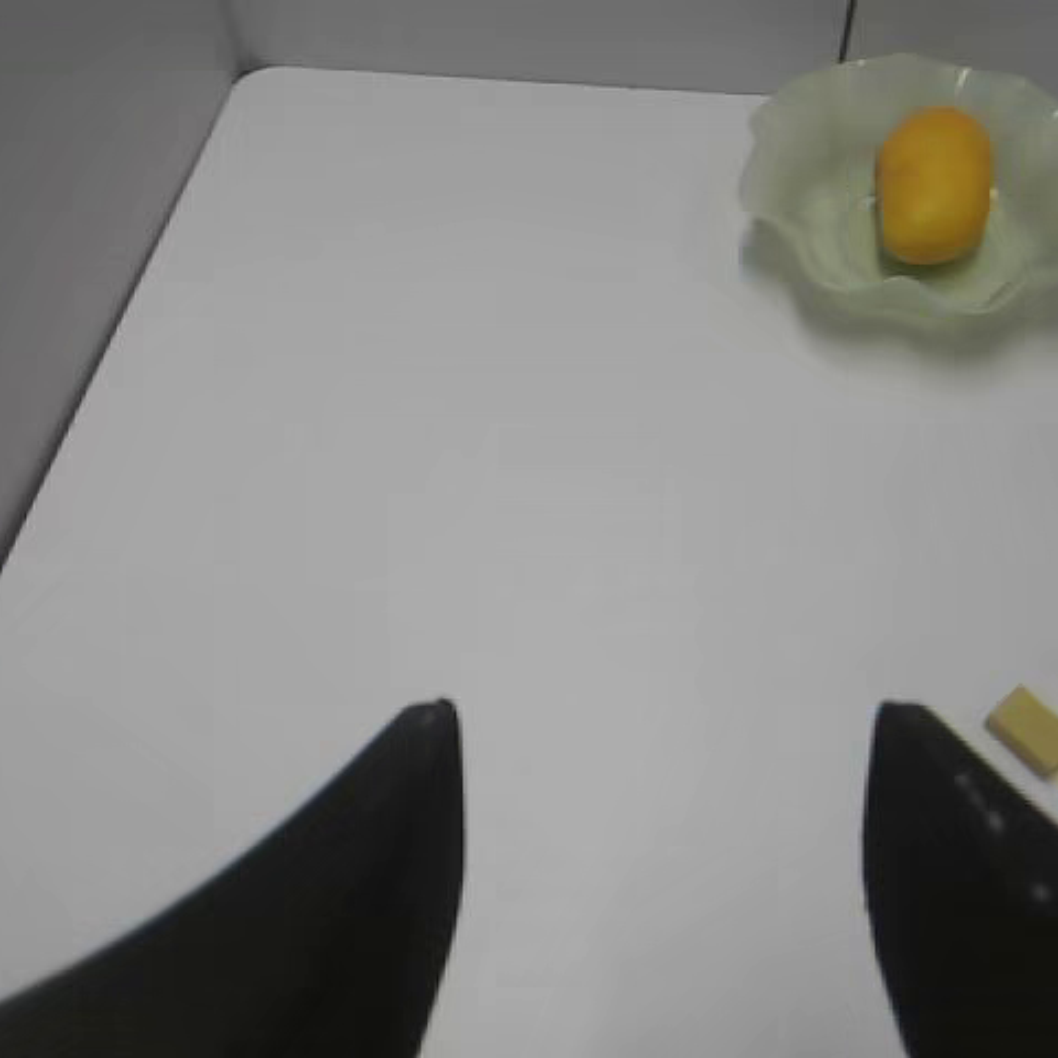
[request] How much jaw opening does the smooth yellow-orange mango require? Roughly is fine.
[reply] 0.06 m
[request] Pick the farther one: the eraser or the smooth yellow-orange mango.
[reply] the smooth yellow-orange mango
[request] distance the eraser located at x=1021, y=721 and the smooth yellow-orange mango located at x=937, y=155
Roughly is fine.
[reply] 0.32 m
